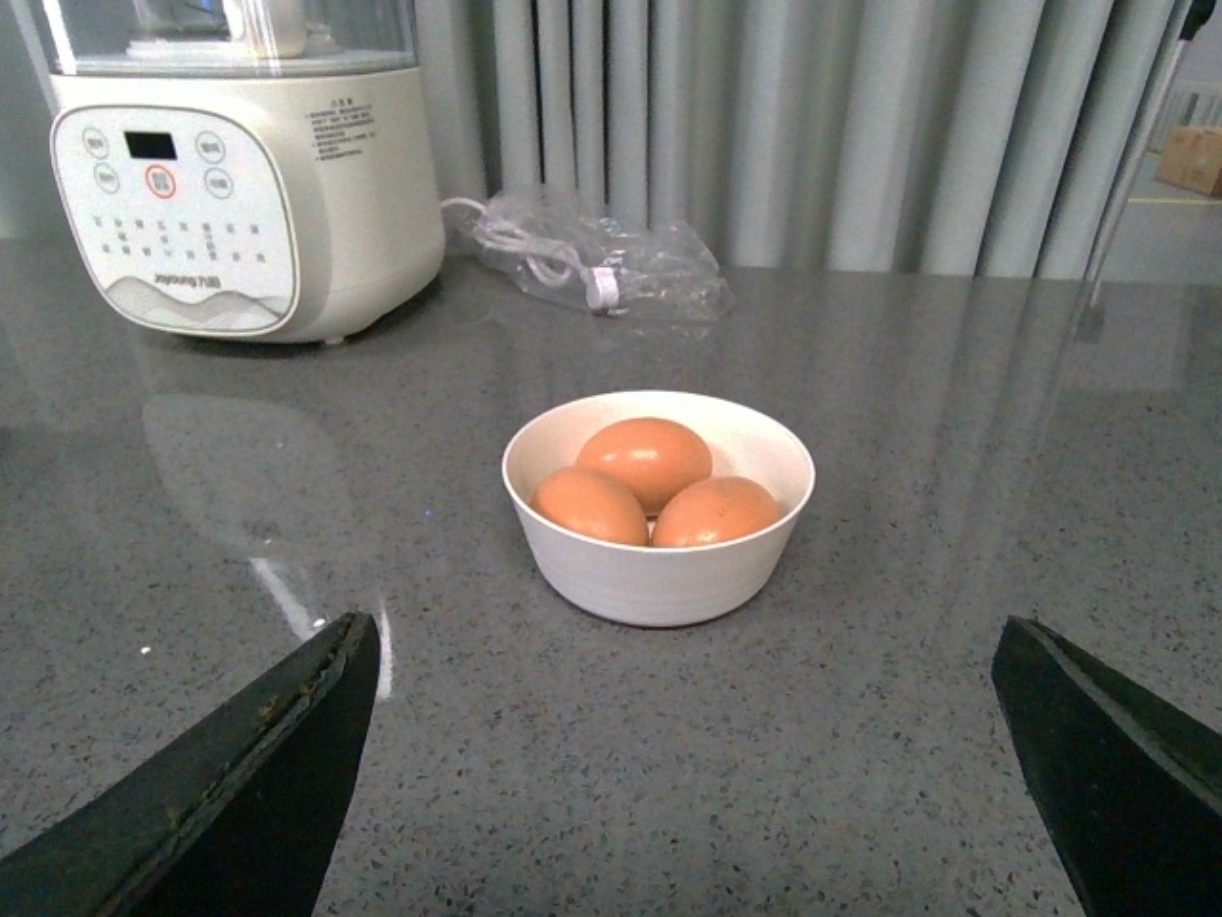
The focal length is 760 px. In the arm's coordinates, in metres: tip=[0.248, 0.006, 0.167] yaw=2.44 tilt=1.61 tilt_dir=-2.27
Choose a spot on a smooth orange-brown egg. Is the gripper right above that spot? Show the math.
Smooth orange-brown egg: at (722, 507)
Spot straight below the gripper: below the picture
Offset right in the picture ≈ 0.028 m
Offset up in the picture ≈ 0.152 m
Picture right, in the arm's axes = (cos(yaw), sin(yaw)) = (cos(2.44), sin(2.44)) = (-0.764, 0.645)
Picture up, in the arm's axes = (-sin(yaw), cos(yaw)) = (-0.645, -0.764)
Move = offset right × picture right + offset up × picture up = 0.028 × (-0.764, 0.645) + 0.152 × (-0.645, -0.764) = (-0.119, -0.098) m
Goal = tip + move = (0.248, 0.006) + (-0.119, -0.098) = (0.129, -0.092) m
Length of the move = √((-0.119)² + (-0.098)²) = 0.154 m
Lined up (within 0.02 m)? 0.154 ≥ 0.02, so no
